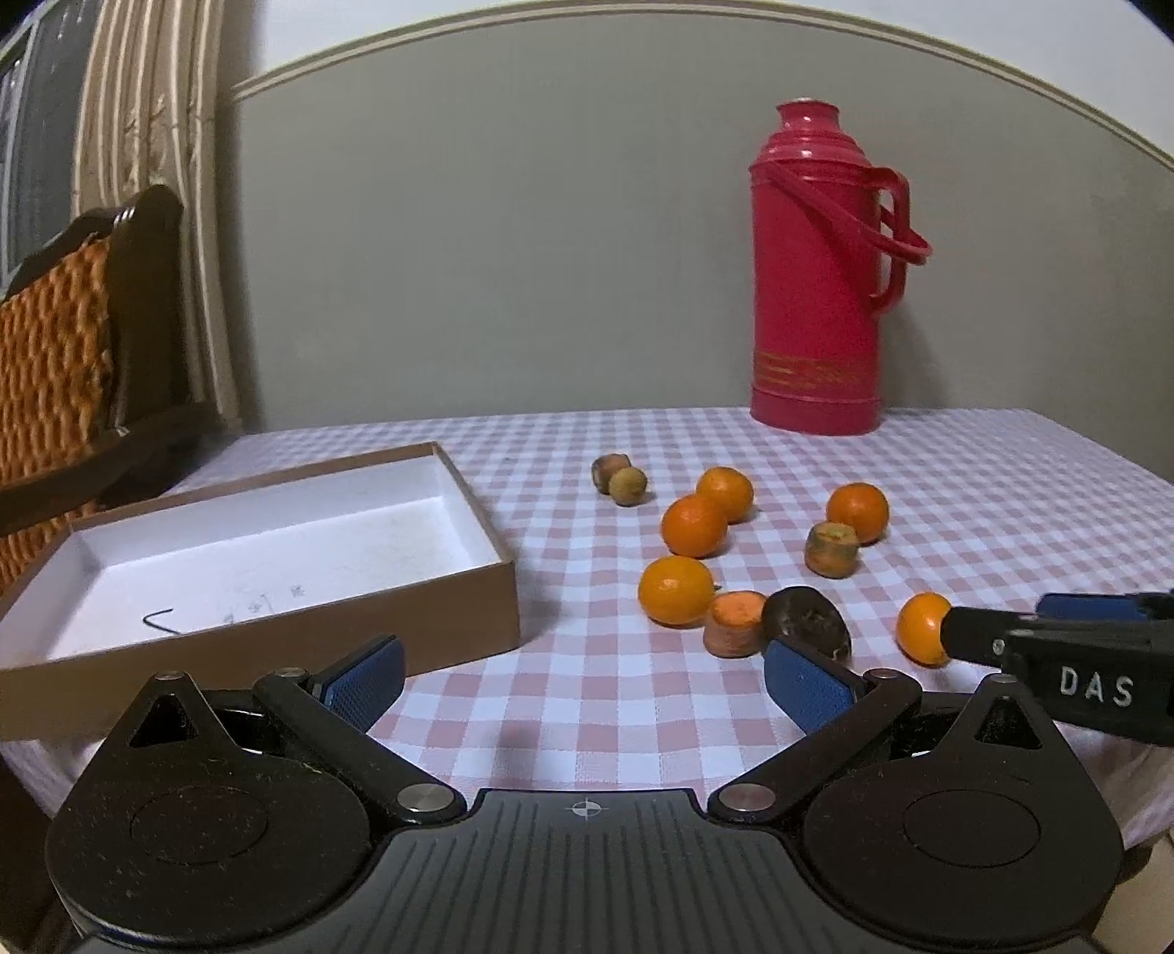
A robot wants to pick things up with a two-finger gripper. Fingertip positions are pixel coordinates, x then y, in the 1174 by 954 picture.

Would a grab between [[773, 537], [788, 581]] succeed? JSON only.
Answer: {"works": false, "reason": "misses"}

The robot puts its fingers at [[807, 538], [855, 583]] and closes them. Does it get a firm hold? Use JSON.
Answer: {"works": true}

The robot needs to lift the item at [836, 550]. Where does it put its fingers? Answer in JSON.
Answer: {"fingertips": [[787, 553], [872, 567]]}

